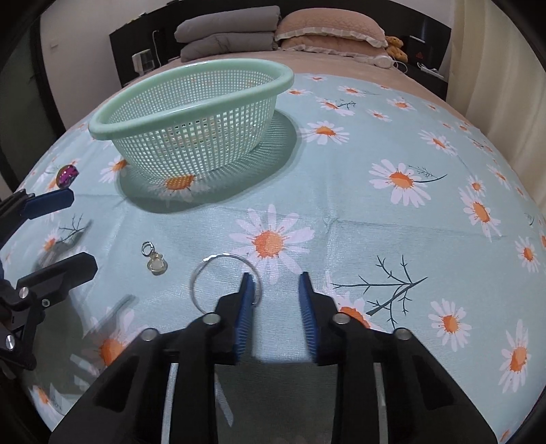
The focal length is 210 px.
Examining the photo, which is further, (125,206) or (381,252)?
(125,206)

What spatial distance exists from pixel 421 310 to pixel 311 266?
0.079 meters

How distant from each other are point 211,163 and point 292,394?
0.172 meters

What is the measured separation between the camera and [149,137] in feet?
0.369

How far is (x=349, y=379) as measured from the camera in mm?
47

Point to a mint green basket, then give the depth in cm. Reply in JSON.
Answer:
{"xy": [191, 106], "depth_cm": 10.2}

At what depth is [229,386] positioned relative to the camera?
82 mm

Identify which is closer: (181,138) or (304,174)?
(181,138)

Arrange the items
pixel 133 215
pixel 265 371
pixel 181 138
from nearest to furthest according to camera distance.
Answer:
pixel 265 371 < pixel 181 138 < pixel 133 215

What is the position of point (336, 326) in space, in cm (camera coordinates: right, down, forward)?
(2.5, 3.9, 7.2)

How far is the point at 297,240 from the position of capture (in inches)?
5.33

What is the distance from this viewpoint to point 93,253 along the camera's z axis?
13.0 centimetres

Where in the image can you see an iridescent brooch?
(67,175)

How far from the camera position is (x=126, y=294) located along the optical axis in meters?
0.112

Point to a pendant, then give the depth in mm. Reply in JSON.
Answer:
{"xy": [154, 261], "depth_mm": 128}

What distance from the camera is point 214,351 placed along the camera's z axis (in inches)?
2.53

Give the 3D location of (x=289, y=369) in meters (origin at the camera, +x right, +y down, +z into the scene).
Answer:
(0.009, 0.072, 0.089)

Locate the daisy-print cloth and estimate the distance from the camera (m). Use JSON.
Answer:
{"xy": [403, 178], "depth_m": 0.165}

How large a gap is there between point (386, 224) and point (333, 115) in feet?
0.588

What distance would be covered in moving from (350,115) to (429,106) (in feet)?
1.100

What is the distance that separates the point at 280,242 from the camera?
0.444 ft

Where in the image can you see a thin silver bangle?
[205,273]
